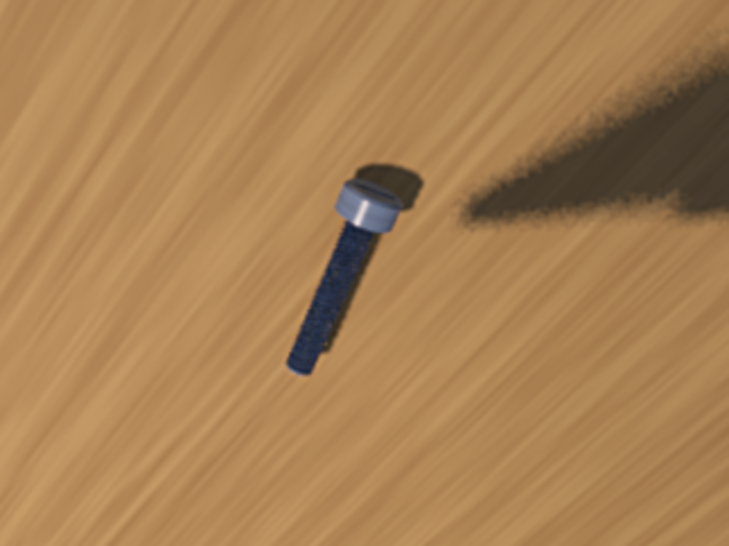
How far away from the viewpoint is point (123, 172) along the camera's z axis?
7.88 inches

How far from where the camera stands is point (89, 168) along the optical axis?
19.9 cm

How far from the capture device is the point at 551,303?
22.4 cm

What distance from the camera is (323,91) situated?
0.645ft

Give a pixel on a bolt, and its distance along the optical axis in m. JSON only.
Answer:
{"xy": [364, 219], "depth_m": 0.194}

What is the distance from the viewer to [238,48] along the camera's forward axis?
191 mm

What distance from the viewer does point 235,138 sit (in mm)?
199
